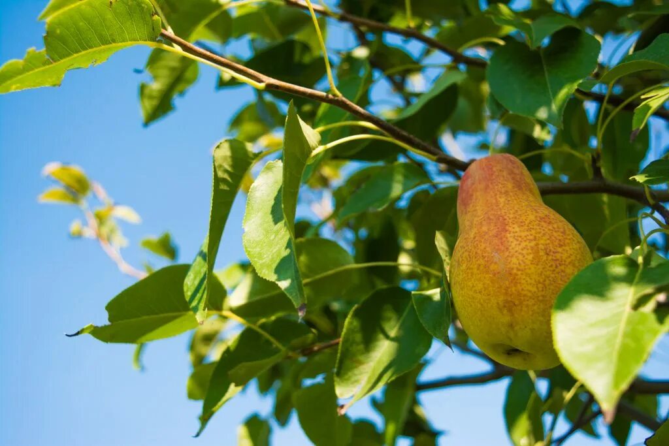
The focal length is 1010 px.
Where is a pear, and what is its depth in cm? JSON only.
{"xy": [511, 262], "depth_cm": 44.4}
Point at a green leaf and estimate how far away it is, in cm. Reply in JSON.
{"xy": [219, 213], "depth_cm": 49.7}
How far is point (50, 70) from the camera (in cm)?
48.5
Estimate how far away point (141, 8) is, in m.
0.481
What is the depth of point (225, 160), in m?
0.513
